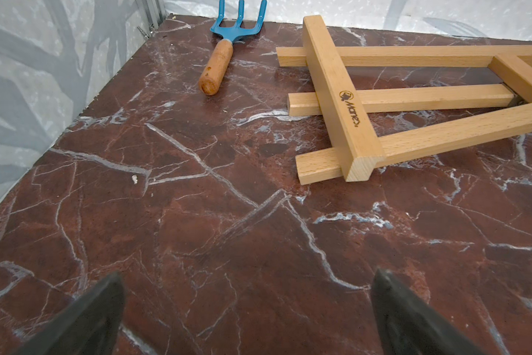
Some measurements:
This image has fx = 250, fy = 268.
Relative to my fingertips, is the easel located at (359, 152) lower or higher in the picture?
higher

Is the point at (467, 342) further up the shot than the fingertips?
no

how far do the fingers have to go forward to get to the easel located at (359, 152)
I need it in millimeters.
77 millimeters

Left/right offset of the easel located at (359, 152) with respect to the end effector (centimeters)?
right: 7.3 centimeters

